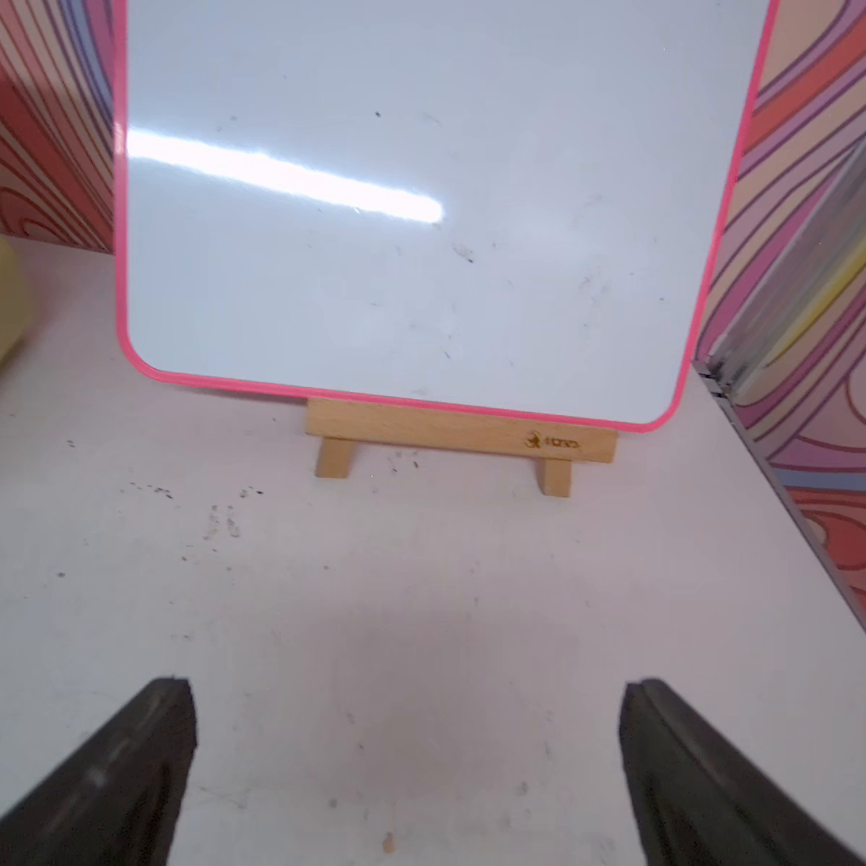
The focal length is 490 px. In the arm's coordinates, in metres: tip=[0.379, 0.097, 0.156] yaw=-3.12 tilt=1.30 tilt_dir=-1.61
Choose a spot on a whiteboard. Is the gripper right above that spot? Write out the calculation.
Whiteboard: at (421, 211)
Where the gripper would land: (348, 851)
Error right in the picture ≈ -0.003 m
Error up in the picture ≈ 0.242 m
Picture right, in the arm's axes = (cos(yaw), sin(yaw)) = (cos(-3.12), sin(-3.12)) = (-1.000, -0.022)
Picture up, in the arm's axes = (-sin(yaw), cos(yaw)) = (0.022, -1.000)
Move = error right × picture right + error up × picture up = -0.003 × (-1.000, -0.022) + 0.242 × (0.022, -1.000) = (0.008, -0.242) m
Target = tip + move = (0.379, 0.097) + (0.008, -0.242) = (0.387, -0.145) m
Distance to move = √(0.008² + (-0.242)²) = 0.242 m
Lined up (within 0.02 m)? 0.242 ≥ 0.02, so no
